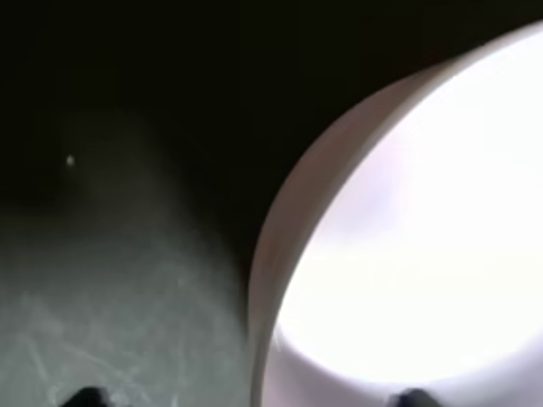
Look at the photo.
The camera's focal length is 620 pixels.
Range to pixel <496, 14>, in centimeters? 14.0 cm
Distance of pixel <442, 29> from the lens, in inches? 5.4 in
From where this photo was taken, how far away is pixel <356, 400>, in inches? 5.5 in
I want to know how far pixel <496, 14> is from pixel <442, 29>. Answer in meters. 0.014 m
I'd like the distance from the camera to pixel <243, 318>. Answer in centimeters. 14.1 cm
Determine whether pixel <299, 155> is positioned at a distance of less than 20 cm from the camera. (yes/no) yes
